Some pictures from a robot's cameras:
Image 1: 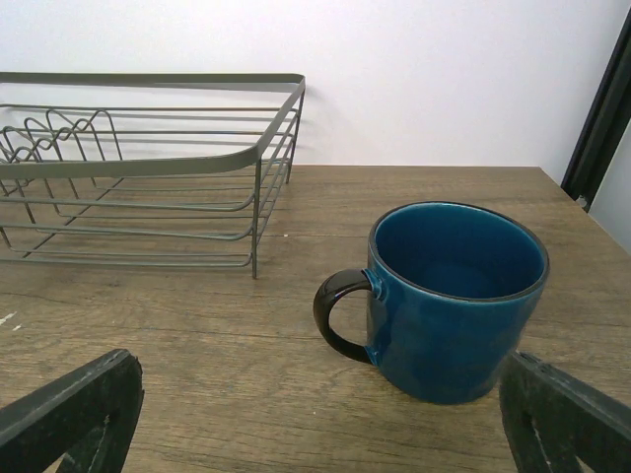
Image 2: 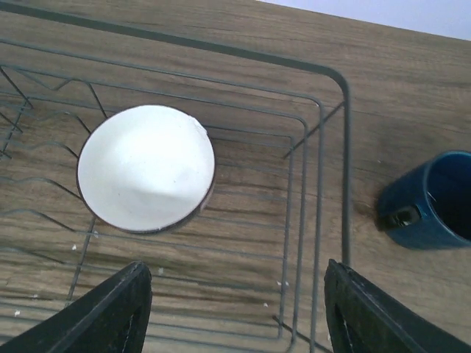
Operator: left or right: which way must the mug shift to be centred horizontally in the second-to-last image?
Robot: left
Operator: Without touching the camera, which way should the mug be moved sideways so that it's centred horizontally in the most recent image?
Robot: left
